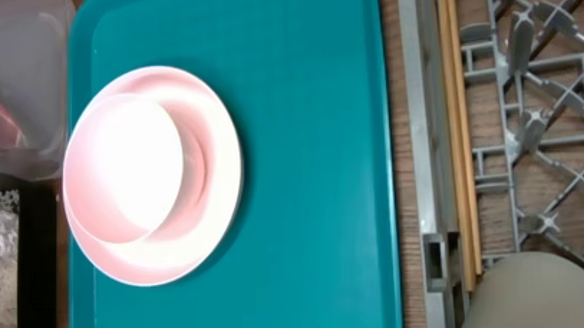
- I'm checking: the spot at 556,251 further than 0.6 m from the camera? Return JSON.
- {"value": false}
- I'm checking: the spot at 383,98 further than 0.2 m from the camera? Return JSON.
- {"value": true}
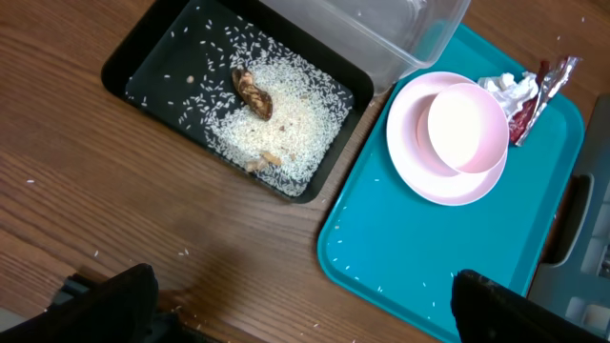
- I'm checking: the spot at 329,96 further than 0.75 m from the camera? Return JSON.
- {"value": false}
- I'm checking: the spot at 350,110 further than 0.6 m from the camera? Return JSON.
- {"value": false}
